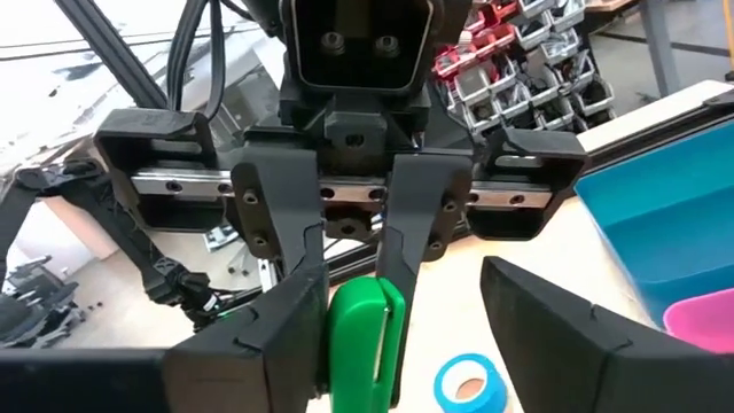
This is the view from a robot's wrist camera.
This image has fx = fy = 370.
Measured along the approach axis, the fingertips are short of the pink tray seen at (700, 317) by 11.6 cm.
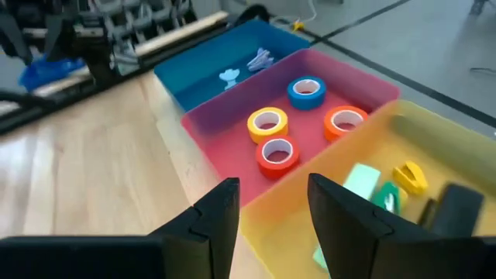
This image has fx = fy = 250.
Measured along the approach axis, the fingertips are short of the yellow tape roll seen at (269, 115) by 29.3 cm.
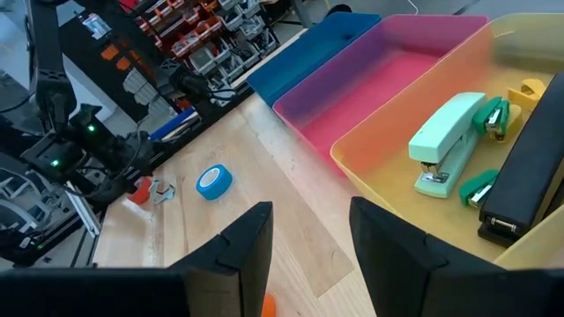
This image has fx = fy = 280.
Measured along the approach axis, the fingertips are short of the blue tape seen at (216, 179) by 34.8 cm.
